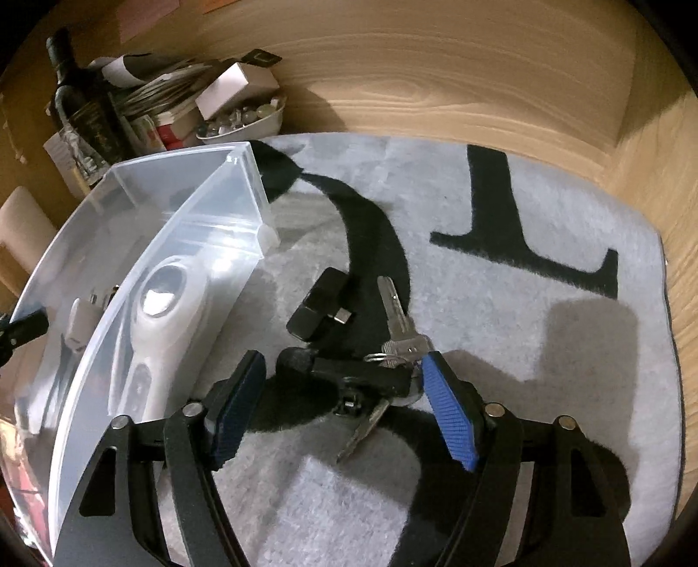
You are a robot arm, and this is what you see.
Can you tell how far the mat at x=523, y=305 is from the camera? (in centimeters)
13.5 cm
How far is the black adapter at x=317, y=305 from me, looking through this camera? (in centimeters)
14.3 cm
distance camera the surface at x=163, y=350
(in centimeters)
11.0 cm
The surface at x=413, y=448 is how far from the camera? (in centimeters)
10.3 cm
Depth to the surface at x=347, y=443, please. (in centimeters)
10.7 cm
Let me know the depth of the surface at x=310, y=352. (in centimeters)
11.9 cm
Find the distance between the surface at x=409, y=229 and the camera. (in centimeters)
17.4 cm
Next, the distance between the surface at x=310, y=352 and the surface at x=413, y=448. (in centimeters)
6.5 cm
